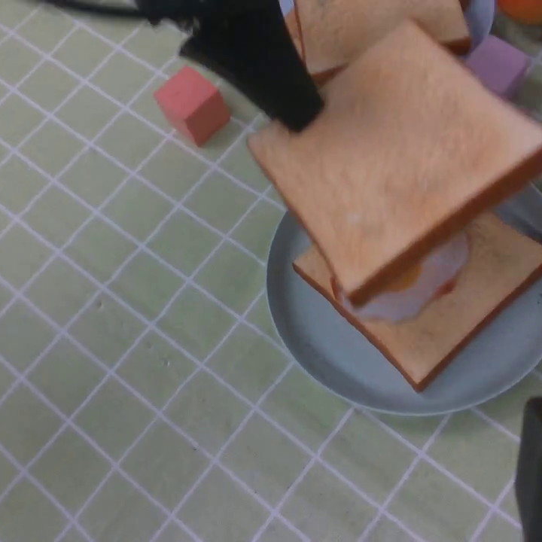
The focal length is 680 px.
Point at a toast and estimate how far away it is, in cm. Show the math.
Position in the image: (418, 149)
Endpoints: (300, 222), (486, 88)
Size in the image = √((486 - 300)² + (222 - 88)²) = 229 px
True size ≈ 11.9 cm
Depth = focal length × true size / size in the image = 680 × 11.9 / 229 = 35.3 cm
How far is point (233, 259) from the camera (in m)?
0.479
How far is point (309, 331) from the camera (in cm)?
44.4
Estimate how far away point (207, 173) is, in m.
0.515
